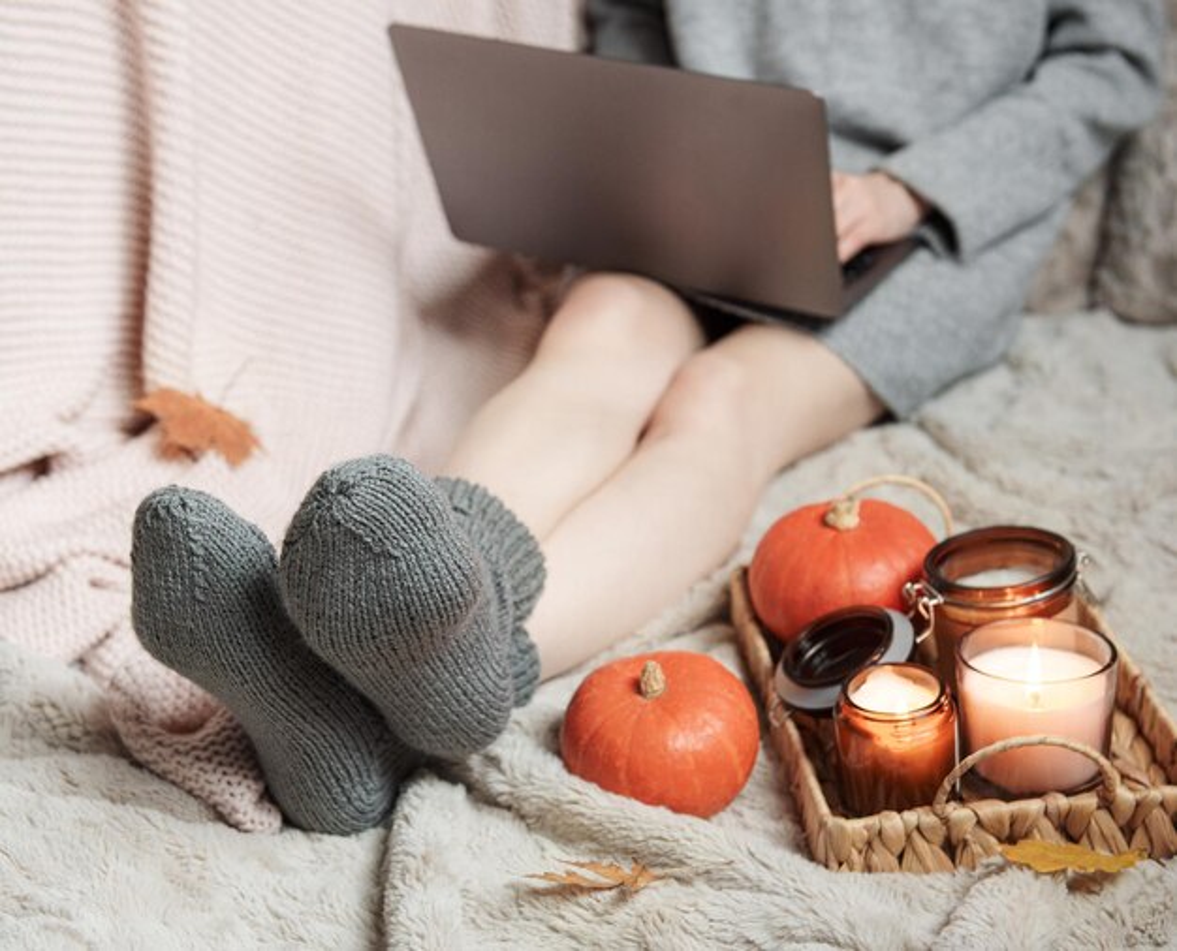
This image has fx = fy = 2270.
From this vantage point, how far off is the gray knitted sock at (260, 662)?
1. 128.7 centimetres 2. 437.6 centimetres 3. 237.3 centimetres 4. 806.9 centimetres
1. 128.7 centimetres
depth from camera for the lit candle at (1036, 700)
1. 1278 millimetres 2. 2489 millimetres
1. 1278 millimetres
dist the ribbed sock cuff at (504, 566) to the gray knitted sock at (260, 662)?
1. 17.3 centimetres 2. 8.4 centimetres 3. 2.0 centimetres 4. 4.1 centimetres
1. 17.3 centimetres
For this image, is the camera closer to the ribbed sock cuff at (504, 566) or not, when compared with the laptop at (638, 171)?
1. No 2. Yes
2. Yes
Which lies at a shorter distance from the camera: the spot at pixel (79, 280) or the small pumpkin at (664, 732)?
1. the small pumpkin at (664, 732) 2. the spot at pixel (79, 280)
1. the small pumpkin at (664, 732)
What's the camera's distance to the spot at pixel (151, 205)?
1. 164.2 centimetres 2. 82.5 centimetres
1. 164.2 centimetres
